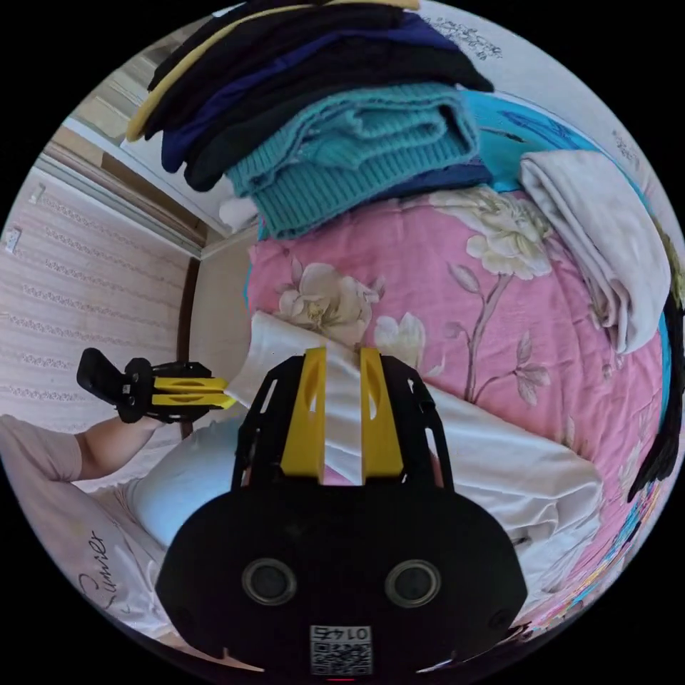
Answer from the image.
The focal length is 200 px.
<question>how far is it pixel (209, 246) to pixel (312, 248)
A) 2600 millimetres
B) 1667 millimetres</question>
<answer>B</answer>
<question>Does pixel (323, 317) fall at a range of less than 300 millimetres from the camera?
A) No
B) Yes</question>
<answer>B</answer>
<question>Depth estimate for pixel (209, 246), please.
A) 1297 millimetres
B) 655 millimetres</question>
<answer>A</answer>
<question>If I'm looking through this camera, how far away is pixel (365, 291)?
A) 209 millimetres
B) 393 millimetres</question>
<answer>A</answer>
